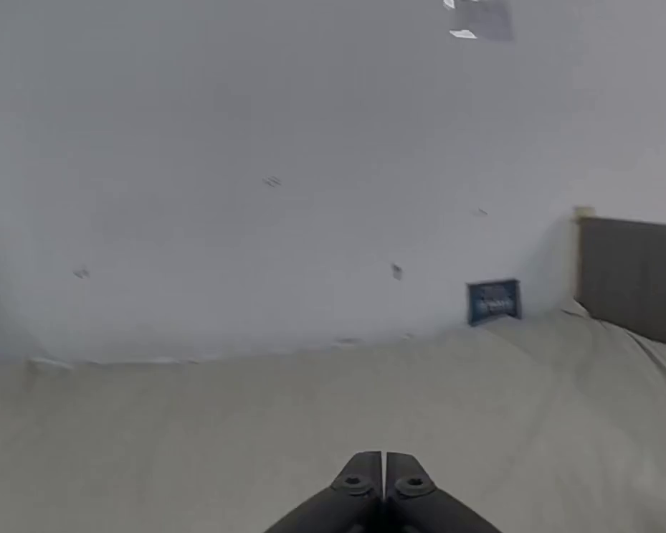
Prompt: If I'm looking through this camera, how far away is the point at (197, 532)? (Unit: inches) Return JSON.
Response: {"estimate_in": 17.4}

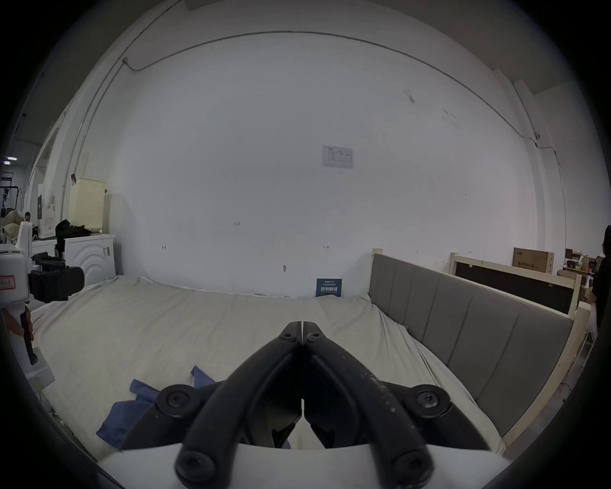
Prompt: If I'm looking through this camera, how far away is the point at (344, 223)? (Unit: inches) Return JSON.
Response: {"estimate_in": 47.6}

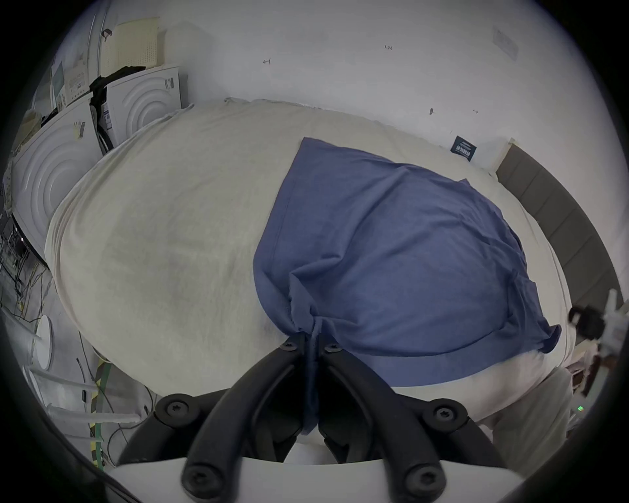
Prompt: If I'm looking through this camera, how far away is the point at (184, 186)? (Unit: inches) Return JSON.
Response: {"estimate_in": 10.2}

